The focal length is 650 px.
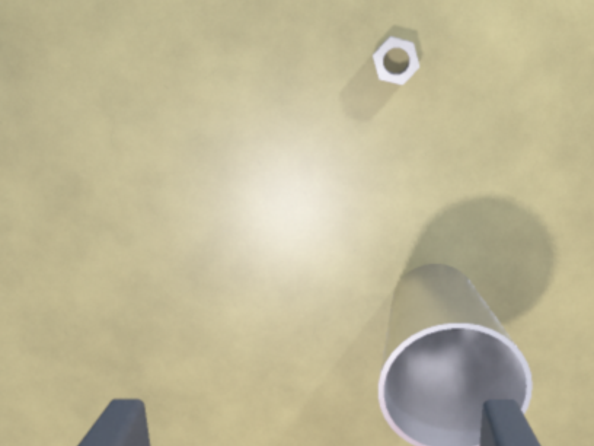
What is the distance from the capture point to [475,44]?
39.8 centimetres

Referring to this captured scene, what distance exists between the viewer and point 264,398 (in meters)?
0.50

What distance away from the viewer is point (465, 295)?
390mm

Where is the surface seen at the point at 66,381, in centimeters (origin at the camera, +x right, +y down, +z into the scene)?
(-17.6, 12.1, 51.1)

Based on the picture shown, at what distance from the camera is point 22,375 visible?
20.16 inches

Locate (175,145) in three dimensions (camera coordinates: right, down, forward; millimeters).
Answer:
(-80, -52, 438)

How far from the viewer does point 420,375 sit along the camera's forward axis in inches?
16.75

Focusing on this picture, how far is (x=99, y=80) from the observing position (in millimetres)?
429

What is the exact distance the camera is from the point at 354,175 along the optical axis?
43.4cm

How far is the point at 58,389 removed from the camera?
0.51 meters

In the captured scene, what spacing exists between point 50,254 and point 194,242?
0.342ft

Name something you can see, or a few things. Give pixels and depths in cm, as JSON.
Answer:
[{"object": "cup", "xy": [446, 362], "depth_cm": 43.9}, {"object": "nut", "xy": [406, 70], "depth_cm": 39.4}]
